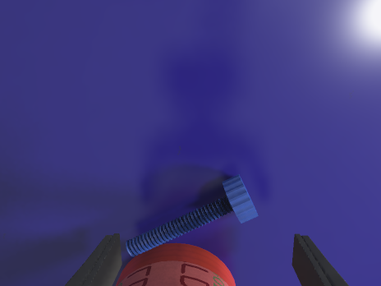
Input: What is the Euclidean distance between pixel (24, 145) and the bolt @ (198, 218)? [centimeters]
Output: ~8.1 cm
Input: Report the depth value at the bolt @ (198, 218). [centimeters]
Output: ~12.7 cm
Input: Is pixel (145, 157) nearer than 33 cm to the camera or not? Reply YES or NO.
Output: YES
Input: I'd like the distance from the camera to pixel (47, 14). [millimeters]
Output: ~126 mm
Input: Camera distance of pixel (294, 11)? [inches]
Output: ~4.8 in
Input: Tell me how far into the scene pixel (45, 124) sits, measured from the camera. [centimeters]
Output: ~13.4 cm
